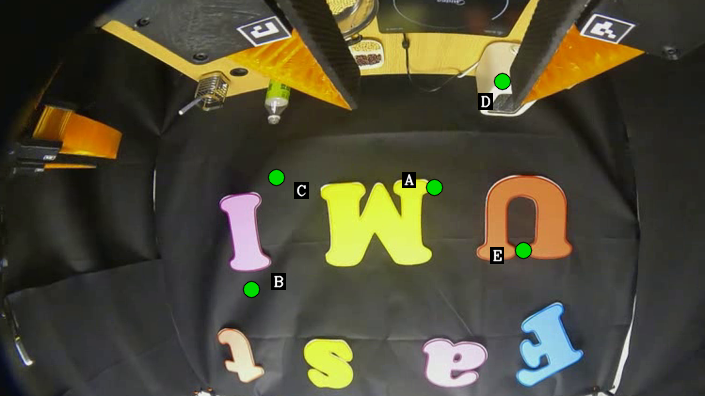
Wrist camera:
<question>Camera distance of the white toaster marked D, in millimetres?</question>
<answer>538 mm</answer>
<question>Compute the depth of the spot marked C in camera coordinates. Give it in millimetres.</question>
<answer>959 mm</answer>
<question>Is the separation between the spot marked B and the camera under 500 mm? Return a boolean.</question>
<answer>false</answer>
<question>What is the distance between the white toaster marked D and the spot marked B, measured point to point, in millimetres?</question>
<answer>1036 mm</answer>
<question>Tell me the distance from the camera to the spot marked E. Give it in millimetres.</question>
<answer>802 mm</answer>
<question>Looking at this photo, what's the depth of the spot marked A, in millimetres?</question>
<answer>878 mm</answer>
